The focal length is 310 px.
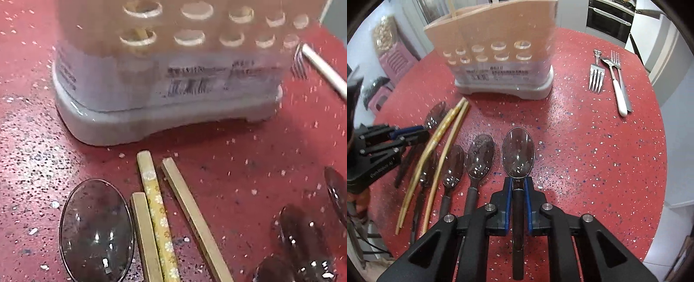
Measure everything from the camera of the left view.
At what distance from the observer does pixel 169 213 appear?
5.96 inches

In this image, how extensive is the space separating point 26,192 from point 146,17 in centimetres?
10.1

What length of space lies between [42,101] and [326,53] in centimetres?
34.0

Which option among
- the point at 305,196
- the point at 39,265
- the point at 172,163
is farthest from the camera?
the point at 305,196

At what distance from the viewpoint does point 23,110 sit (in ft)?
0.583

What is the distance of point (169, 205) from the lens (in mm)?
154

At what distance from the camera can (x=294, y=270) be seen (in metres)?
0.138

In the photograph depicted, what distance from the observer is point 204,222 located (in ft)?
0.476

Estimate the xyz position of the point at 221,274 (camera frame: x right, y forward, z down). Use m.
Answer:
(0.024, 0.130, 0.058)

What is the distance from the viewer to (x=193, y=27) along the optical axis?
13.4 cm

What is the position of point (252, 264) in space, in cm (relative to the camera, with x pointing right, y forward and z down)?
(4.2, 14.4, 5.9)

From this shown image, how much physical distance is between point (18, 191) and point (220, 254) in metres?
0.104

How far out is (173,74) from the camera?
153 mm

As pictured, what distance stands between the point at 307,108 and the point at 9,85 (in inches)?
9.24

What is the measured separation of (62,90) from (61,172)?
1.82 inches

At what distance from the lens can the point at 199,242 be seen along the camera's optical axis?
5.53 inches

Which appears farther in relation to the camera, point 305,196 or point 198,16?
point 305,196

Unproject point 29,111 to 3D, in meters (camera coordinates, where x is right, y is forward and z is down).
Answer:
(-0.087, 0.177, -0.021)

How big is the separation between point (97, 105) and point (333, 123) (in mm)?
206

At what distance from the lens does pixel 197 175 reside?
0.563ft

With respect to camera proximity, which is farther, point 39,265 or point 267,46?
point 267,46

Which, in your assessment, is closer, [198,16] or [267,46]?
[198,16]

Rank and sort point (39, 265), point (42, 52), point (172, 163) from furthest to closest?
1. point (42, 52)
2. point (172, 163)
3. point (39, 265)
